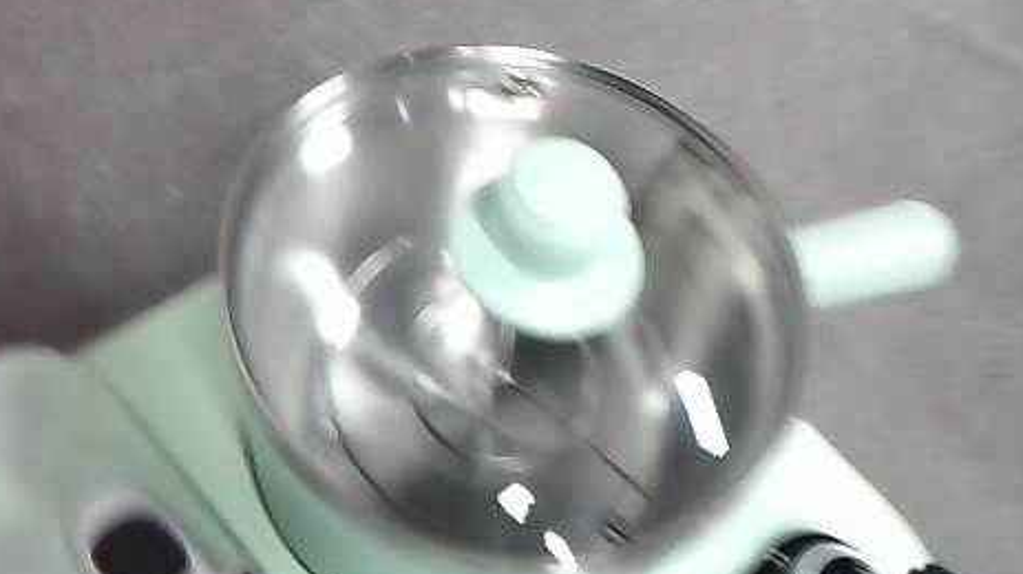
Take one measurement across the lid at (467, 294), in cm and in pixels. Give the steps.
Actual size ≈ 15.3 cm
Endpoints: (226, 236), (795, 374)
Size in pixels = √((795 − 226)² + (374 − 236)²) = 585 px
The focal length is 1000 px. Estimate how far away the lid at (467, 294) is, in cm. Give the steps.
Distance = focal length × actual size / size in pixels = 1000 × 15.3 / 585 = 26.2 cm
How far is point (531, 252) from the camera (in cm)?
23.4
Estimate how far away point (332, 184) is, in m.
0.272
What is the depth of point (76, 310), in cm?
38.2
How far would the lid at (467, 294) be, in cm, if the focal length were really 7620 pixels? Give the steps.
Distance = focal length × actual size / size in pixels = 7620 × 15.3 / 585 = 199.3 cm
